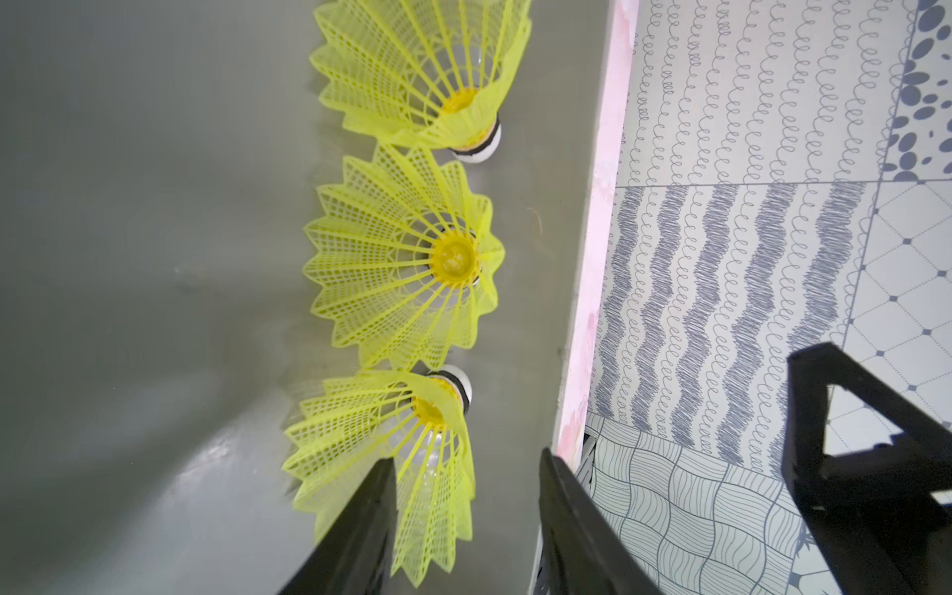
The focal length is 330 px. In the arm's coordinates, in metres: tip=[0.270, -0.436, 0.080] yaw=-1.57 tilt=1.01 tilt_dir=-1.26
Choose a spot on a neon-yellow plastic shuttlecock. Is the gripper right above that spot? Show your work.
Neon-yellow plastic shuttlecock: at (408, 259)
Spot straight below the gripper: (344, 415)
Error right in the picture: about 0.033 m
Error up in the picture: about 0.053 m
Picture right, in the arm's axes = (cos(yaw), sin(yaw)) = (cos(-1.57), sin(-1.57)) = (0.001, -1.000)
Picture up, in the arm's axes = (-sin(yaw), cos(yaw)) = (1.000, 0.001)
Move = error right * picture right + error up * picture up = 0.033 * (0.001, -1.000) + 0.053 * (1.000, 0.001) = (0.053, -0.033) m
Goal = tip + move = (0.270, -0.436) + (0.053, -0.033) = (0.323, -0.469) m
Distance to move = sqrt(0.053^2 + (-0.033)^2) = 0.062 m
Lined up (within 0.02 m)? 0.062 >= 0.02, so no
